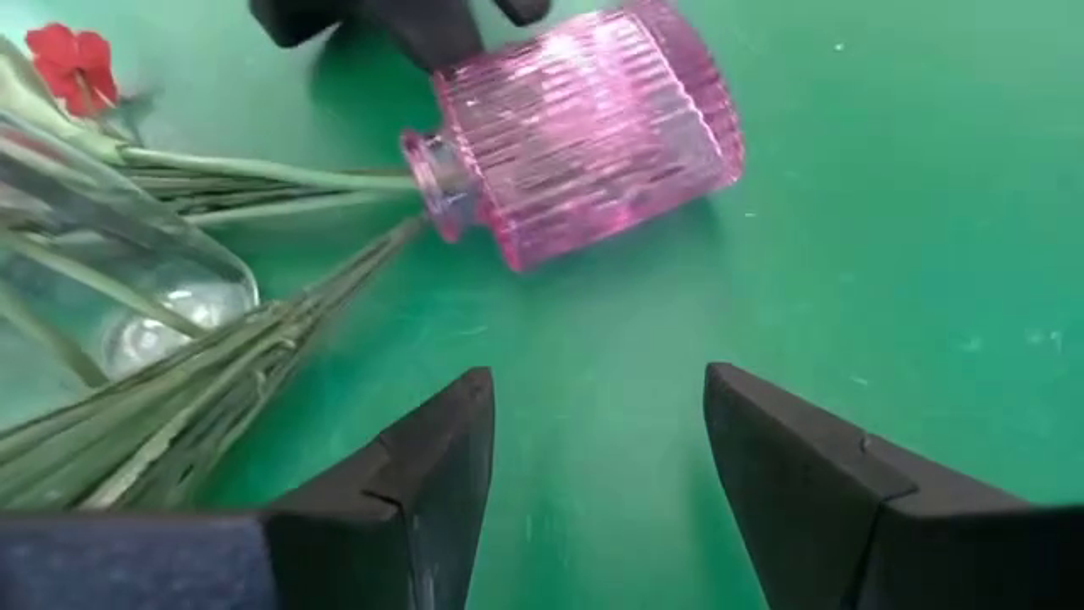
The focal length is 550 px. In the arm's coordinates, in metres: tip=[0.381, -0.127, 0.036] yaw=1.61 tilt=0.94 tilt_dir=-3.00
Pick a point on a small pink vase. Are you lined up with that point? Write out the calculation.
Small pink vase: at (588, 136)
Where the gripper would land if lowered straight down: (600, 451)
Gap right in the picture: about 0.003 m
Gap up in the picture: about 0.069 m
Picture right, in the arm's axes = (cos(yaw), sin(yaw)) = (cos(1.61), sin(1.61)) = (-0.039, 0.999)
Picture up, in the arm's axes = (-sin(yaw), cos(yaw)) = (-0.999, -0.039)
Move = gap right * picture right + gap up * picture up = 0.003 * (-0.039, 0.999) + 0.069 * (-0.999, -0.039) = (-0.069, 0.000) m
Goal = tip + move = (0.381, -0.127) + (-0.069, 0.000) = (0.312, -0.127) m
Length of the move = sqrt((-0.069)^2 + 0.000^2) = 0.069 m
Lined up (within 0.02 m)? 0.069 >= 0.02, so no
